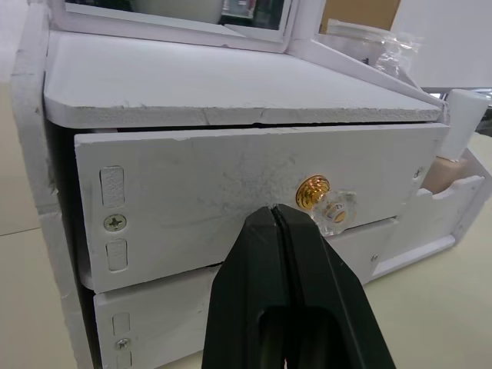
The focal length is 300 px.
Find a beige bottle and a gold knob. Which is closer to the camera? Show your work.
Beige bottle: at (469, 105), depth ≈ 19.7 cm
Gold knob: at (315, 186), depth ≈ 10.4 cm
Comparison: 10.4 < 19.7
Answer: gold knob
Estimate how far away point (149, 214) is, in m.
0.081
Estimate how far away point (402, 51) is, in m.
0.263
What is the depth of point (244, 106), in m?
0.083
